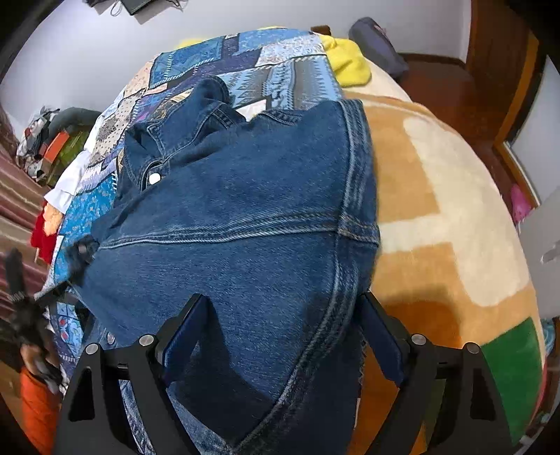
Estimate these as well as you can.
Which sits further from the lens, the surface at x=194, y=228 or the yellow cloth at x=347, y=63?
The yellow cloth at x=347, y=63 lies farther out.

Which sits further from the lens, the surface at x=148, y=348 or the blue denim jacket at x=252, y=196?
The blue denim jacket at x=252, y=196 lies farther out.

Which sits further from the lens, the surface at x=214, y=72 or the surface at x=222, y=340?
The surface at x=214, y=72 lies farther out.

